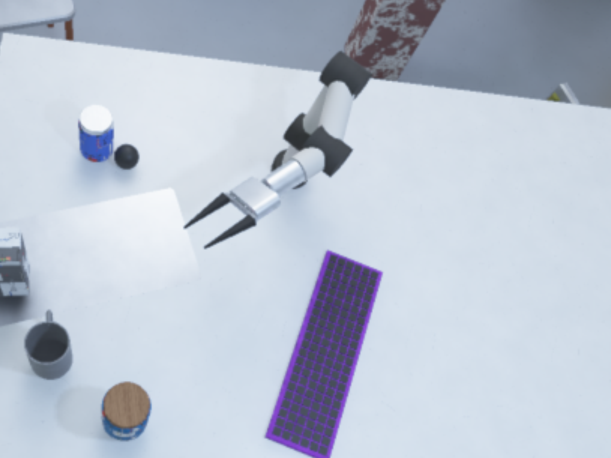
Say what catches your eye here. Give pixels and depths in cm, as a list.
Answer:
- mug (48, 349): 121.4 cm
- jar (125, 410): 108.3 cm
- keyboard (325, 358): 135.2 cm

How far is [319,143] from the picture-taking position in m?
1.28

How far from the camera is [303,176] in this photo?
126.8 centimetres

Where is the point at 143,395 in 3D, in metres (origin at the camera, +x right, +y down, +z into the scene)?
(-0.277, 0.288, 1.104)

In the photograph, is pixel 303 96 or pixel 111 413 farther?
pixel 303 96

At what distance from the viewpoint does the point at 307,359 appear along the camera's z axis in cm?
134.0

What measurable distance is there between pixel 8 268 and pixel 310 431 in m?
0.65

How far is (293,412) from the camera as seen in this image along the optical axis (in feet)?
4.22

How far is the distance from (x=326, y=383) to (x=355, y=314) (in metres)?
0.17

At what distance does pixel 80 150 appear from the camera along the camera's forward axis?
1423 millimetres

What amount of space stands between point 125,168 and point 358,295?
0.57 m

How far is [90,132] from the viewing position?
133.5 centimetres

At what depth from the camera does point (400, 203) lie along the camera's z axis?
159.6 cm

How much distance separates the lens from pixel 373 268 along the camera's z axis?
58.36 inches

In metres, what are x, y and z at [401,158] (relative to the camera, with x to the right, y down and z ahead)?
(0.223, -0.166, 1.657)

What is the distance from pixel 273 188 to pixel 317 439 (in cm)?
48.7
